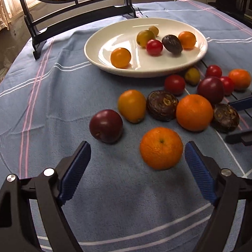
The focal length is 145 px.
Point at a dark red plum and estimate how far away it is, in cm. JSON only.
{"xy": [106, 126], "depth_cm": 15.0}
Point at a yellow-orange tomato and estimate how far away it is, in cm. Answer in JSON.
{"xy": [132, 105], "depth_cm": 16.9}
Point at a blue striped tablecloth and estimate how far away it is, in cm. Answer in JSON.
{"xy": [50, 101], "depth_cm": 20.3}
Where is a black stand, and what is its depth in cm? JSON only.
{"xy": [78, 15], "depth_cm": 37.9}
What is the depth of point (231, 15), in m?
0.86
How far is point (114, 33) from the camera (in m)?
0.33
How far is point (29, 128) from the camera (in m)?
0.19
